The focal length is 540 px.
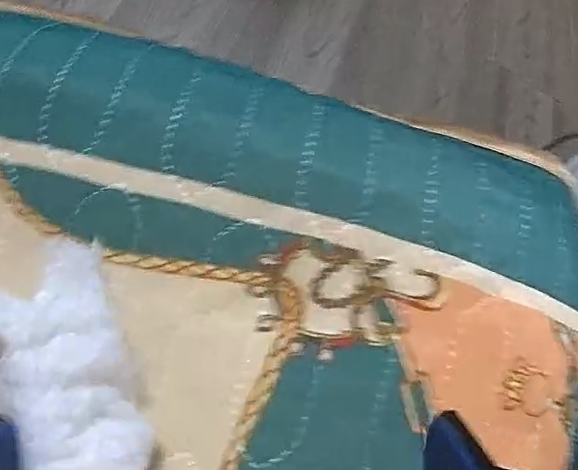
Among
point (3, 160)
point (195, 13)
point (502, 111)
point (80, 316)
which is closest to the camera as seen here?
point (80, 316)

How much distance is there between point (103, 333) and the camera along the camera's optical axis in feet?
0.377

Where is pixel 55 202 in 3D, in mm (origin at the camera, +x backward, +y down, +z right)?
(-140, -10, -64)

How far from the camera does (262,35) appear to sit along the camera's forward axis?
1.574 ft

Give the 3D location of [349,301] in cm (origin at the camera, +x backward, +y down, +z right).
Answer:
(-14.7, 1.8, 1.7)

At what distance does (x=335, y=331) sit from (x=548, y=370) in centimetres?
7.5

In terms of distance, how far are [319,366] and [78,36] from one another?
127 mm

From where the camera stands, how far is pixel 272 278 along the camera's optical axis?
14.5 centimetres

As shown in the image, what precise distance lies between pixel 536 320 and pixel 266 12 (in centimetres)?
42.1

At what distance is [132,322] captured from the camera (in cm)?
13.6

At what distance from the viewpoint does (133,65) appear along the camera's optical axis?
15.5cm

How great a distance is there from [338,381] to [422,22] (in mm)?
493

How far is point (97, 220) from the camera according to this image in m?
0.141

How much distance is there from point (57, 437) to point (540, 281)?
149 millimetres

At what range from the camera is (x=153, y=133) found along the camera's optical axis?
14.8cm

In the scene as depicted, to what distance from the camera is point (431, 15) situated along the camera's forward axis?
543 millimetres

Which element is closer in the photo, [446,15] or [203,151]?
[203,151]

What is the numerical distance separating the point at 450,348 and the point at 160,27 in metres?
0.415

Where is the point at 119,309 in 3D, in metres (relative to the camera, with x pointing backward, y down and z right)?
(-0.136, 0.019, -0.044)

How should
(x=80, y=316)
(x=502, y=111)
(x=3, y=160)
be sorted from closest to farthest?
(x=80, y=316) < (x=3, y=160) < (x=502, y=111)

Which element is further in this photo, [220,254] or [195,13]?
[195,13]

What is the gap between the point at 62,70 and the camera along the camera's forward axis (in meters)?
0.149

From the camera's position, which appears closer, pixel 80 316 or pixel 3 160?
pixel 80 316
